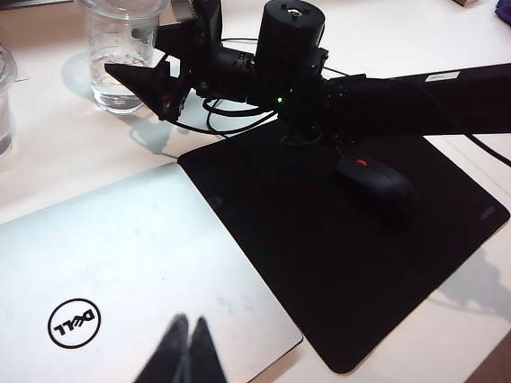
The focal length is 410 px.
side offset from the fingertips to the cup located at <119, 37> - 0.111 metres to the left
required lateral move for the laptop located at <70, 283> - Left
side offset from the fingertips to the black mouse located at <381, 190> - 0.187 metres to the right
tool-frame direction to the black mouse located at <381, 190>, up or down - Down
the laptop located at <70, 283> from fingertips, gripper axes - 0.131 metres to the left; 0.179 metres down; 0.195 metres forward
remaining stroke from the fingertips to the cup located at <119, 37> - 0.374 metres
